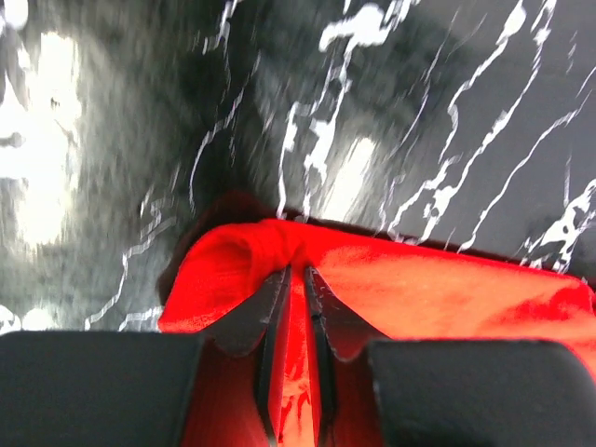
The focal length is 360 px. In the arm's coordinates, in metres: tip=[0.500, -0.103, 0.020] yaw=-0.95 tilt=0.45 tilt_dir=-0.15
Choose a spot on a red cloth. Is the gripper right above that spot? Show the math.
Red cloth: pixel (414, 292)
Where the gripper would land: (294, 273)
Gap right in the image ≈ 0.062 m
Gap up in the image ≈ -0.026 m
Image right, in the arm's axes = (cos(yaw), sin(yaw)) = (cos(-0.95), sin(-0.95)) = (0.582, -0.813)
Image up, in the arm's axes = (-sin(yaw), cos(yaw)) = (0.813, 0.582)
Move = gap right · image right + gap up · image up = 0.062 · (0.582, -0.813) + (-0.026) · (0.813, 0.582) = (0.015, -0.066) m
Goal = tip + move = (0.500, -0.103) + (0.015, -0.066) = (0.515, -0.169) m
Distance to move = √(0.015² + (-0.066)²) = 0.068 m
Lined up (within 0.02 m)? 0.068 ≥ 0.02, so no
